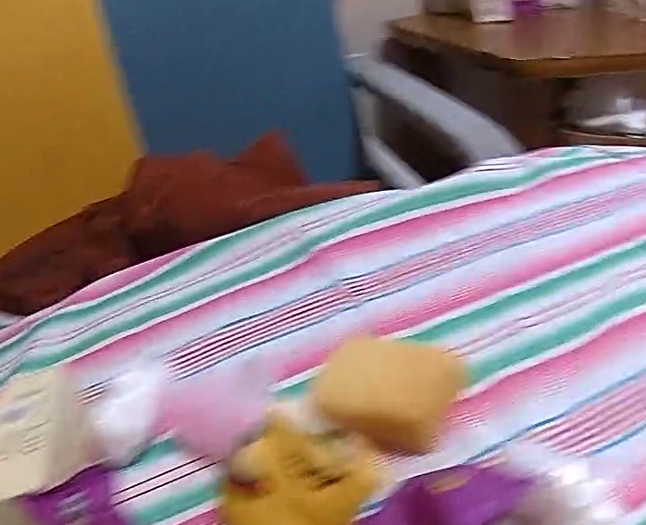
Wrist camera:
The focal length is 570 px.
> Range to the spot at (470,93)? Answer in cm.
112.8 cm
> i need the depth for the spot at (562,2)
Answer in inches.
46.5 in
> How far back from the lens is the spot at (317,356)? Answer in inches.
13.8 in
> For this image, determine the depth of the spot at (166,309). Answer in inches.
16.8 in
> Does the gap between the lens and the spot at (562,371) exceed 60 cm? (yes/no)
no
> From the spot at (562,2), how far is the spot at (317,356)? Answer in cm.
122.3 cm
